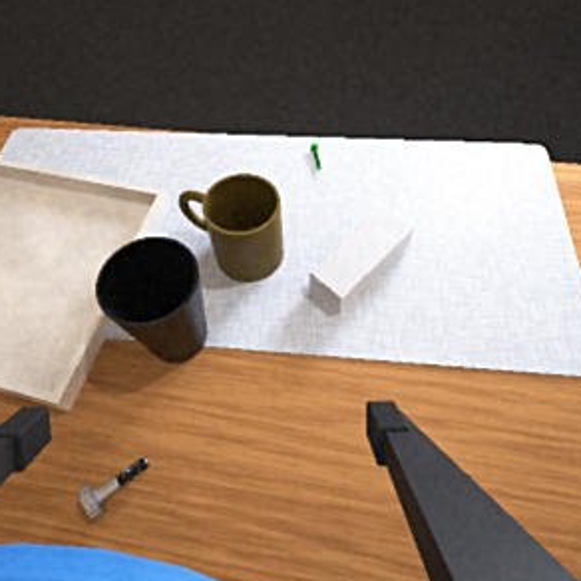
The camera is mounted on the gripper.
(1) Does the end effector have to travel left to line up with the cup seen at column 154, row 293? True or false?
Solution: True.
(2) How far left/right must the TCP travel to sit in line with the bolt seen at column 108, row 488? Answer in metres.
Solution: 0.102 m to the left.
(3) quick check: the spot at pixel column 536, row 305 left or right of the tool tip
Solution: Right.
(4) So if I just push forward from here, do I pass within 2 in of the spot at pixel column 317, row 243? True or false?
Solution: False.
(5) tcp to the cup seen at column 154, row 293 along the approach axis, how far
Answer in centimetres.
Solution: Approximately 26.5 cm.
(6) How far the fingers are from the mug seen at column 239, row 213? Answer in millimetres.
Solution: Approximately 336 mm.
